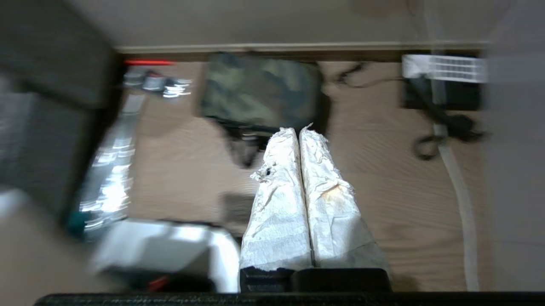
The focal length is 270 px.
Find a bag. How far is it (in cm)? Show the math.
Pixel: (262, 96)
Edge pixels: (200, 104), (313, 120)
Size in pixels = √((313 - 200)² + (120 - 104)²) = 114 px
Actual size ≈ 30.0 cm
Distance = focal length × actual size / size in pixels = 270 × 30.0 / 114 = 71.1 cm
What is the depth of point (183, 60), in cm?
97.6
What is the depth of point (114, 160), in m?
0.912
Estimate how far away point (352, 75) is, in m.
0.852
